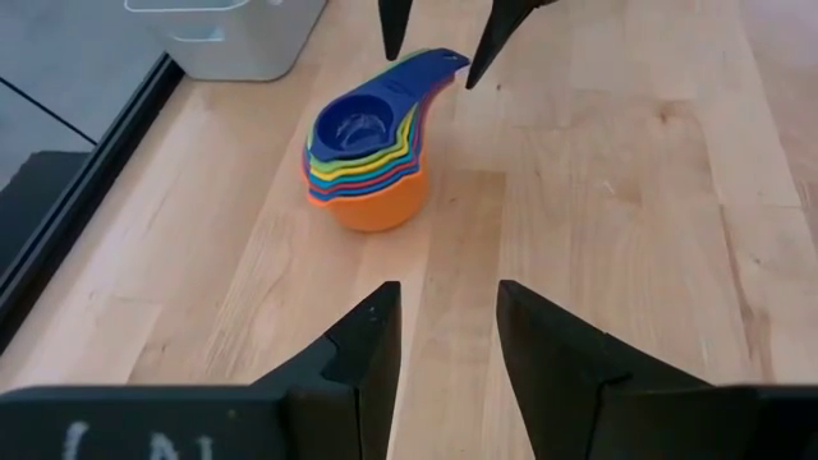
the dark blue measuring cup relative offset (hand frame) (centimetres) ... left 4.6, up 3.2, forward 19.0
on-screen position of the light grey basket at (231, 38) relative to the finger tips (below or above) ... above
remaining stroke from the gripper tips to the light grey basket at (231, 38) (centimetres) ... 31.1
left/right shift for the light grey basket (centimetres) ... left 17.4
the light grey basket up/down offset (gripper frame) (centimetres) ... up 9.4
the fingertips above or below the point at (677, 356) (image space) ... above
